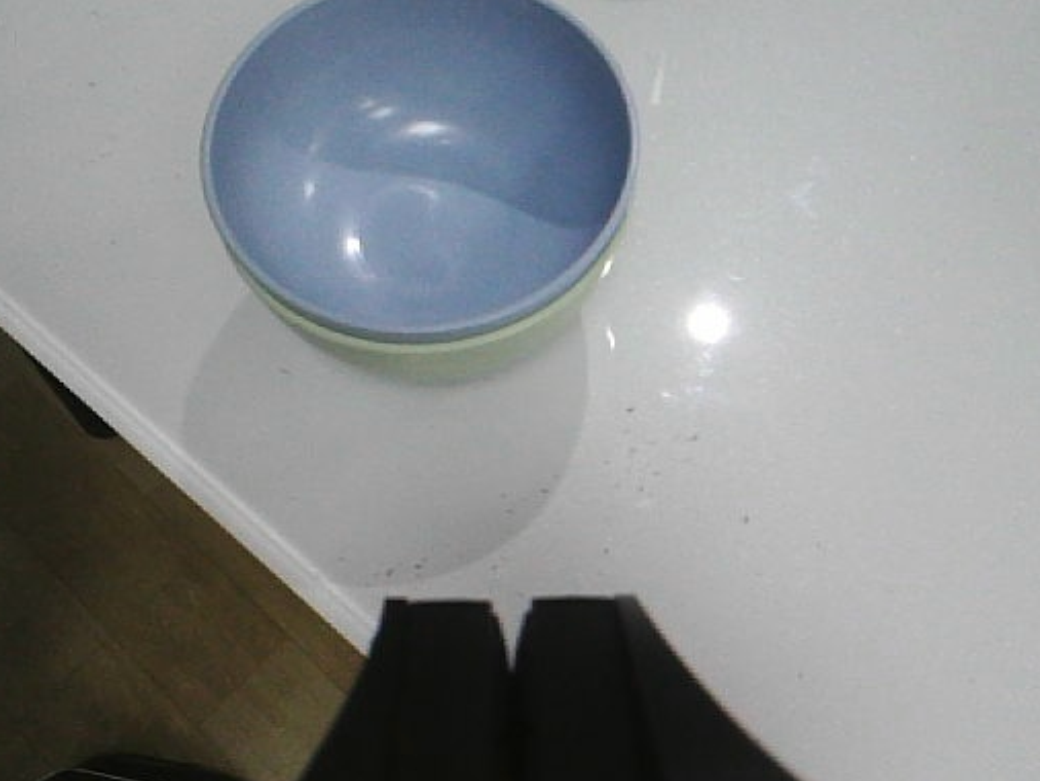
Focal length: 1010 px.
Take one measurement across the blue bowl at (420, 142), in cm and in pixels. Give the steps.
True span ~ 13.1 cm
Edge pixels: (202, 158), (634, 158)
Apparent span = 634 - 202 = 432 px
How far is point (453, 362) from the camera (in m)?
0.299
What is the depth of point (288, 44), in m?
0.331
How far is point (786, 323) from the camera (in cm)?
36.0
